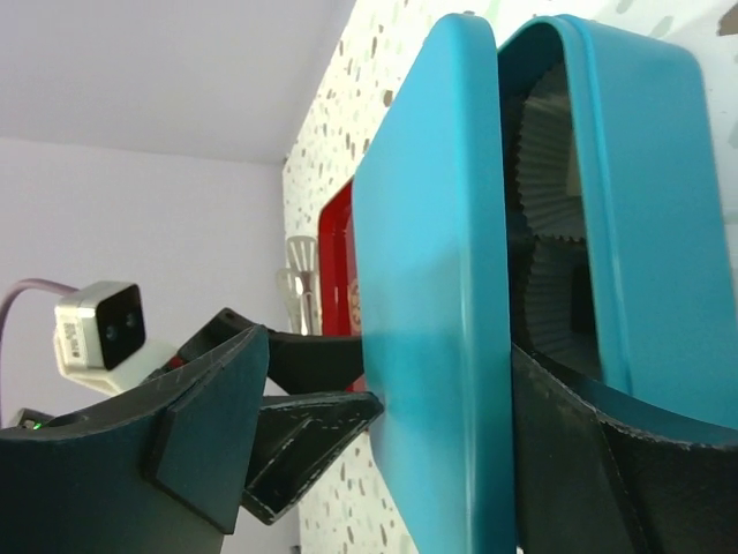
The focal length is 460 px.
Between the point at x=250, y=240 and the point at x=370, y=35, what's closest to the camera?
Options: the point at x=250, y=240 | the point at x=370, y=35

the point at x=370, y=35

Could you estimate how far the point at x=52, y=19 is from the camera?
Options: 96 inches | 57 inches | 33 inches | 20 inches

20 inches

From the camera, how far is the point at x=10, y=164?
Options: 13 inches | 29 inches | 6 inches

29 inches

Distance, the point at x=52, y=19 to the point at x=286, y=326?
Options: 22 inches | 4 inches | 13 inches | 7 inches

22 inches

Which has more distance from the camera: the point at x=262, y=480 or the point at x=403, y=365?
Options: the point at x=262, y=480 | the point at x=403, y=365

the point at x=262, y=480

